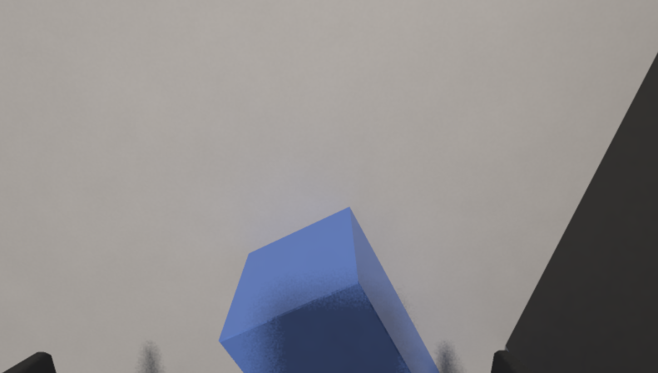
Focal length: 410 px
A string stretched from the point at (x=329, y=152) to the block @ (x=324, y=315) would measure 0.04 metres.
A string stretched from the point at (x=117, y=165) to the point at (x=420, y=99) would measure 0.08 metres.
A string stretched from the point at (x=174, y=296) to the point at (x=398, y=282) would measure 0.07 metres.
A string stretched from the point at (x=16, y=350) to the point at (x=205, y=321) would measure 0.07 metres.
The scene depth at the block @ (x=324, y=315) is 0.09 metres.
The point at (x=398, y=282) lies at roughly 0.13 metres from the camera.
